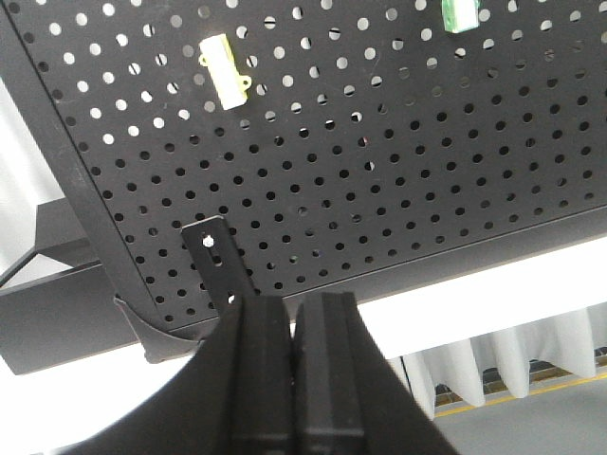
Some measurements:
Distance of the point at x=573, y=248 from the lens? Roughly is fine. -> 12 inches
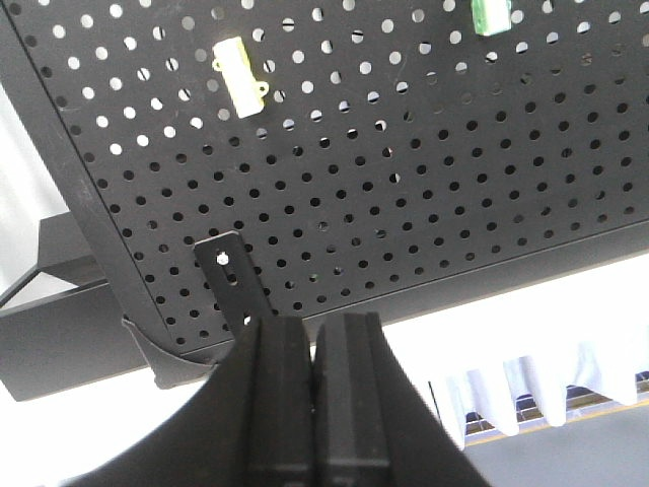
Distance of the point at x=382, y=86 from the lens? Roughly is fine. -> 10 inches
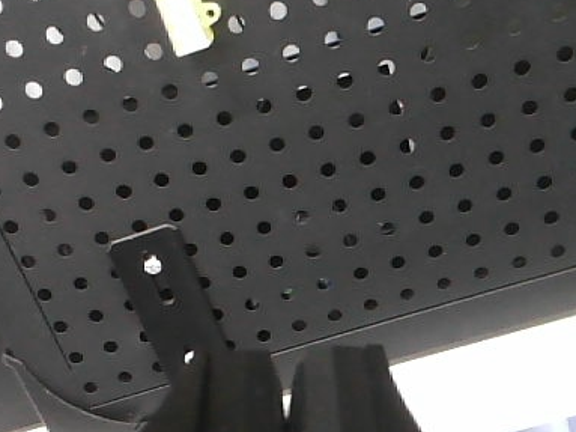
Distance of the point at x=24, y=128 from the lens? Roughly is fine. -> 11 inches
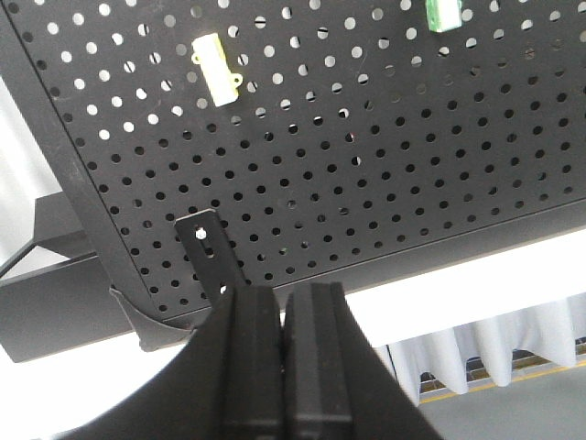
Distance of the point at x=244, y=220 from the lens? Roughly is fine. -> 12 inches
